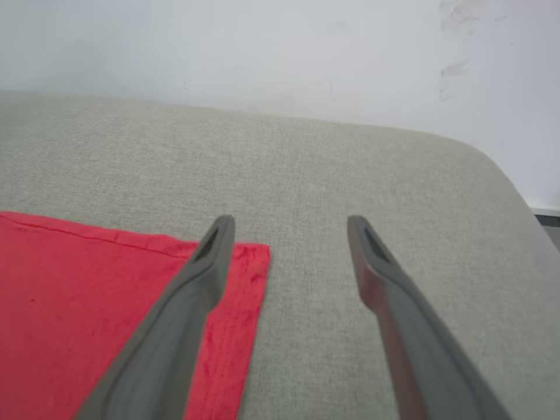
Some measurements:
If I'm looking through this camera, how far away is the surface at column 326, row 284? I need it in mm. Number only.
199

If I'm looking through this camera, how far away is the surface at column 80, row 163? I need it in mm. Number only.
261

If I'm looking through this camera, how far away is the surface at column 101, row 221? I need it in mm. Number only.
218

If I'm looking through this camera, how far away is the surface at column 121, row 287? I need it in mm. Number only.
183

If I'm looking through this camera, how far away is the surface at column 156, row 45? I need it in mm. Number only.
484

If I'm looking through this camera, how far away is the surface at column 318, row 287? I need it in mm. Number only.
197

